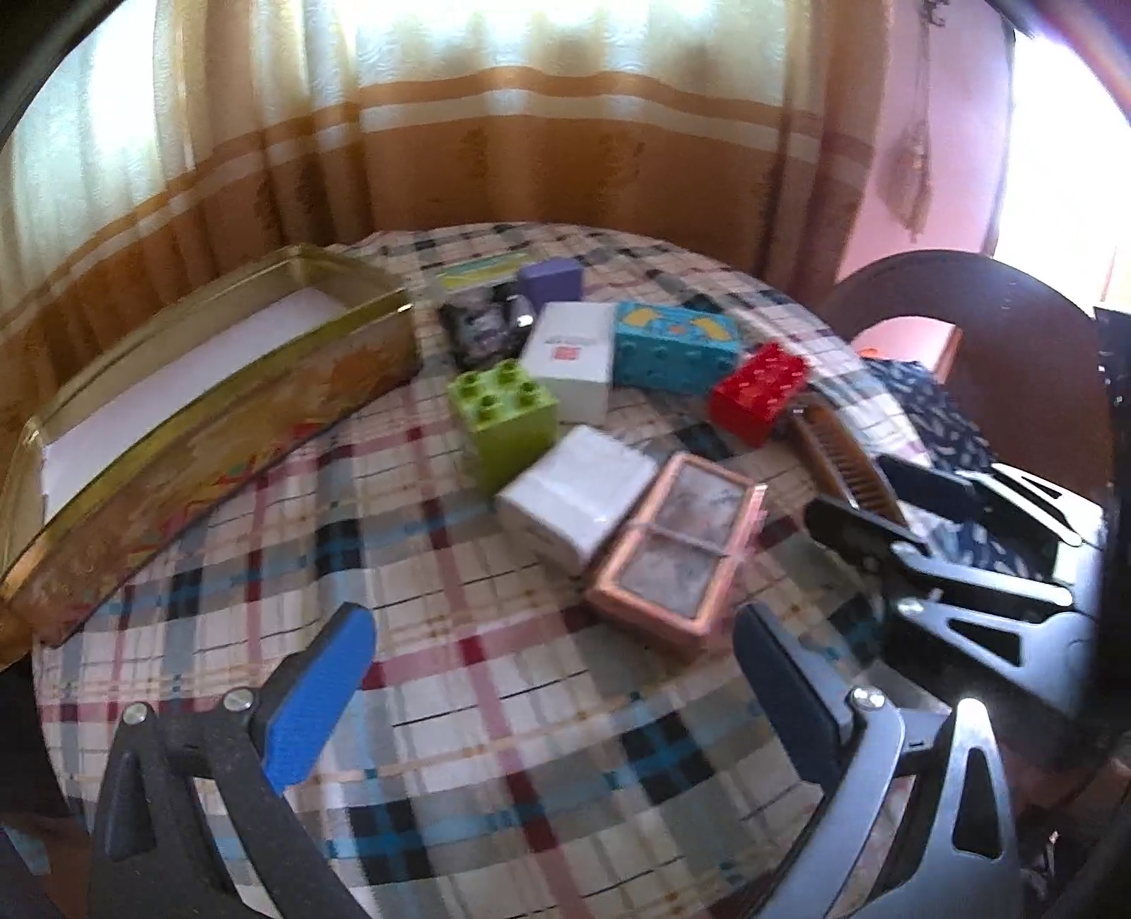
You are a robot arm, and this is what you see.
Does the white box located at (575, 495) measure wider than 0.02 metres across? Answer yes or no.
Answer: Yes.
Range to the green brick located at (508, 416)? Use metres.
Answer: Close to 0.147 metres.
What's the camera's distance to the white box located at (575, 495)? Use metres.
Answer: 0.145 metres.
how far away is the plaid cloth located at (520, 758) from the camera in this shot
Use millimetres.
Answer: Its depth is about 104 millimetres.
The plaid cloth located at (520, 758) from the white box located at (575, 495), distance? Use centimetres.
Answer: Best guess: 8.5 centimetres.
